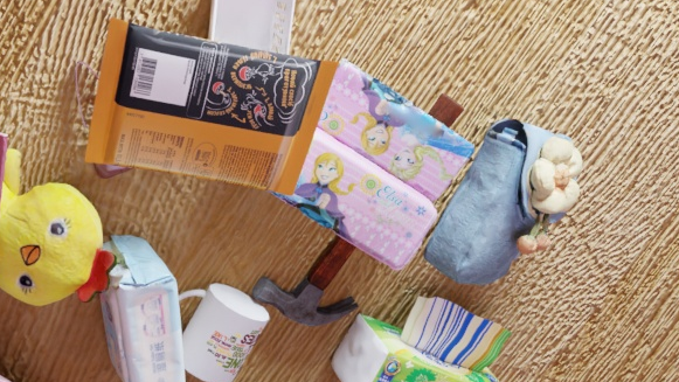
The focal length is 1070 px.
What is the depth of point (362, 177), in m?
1.119
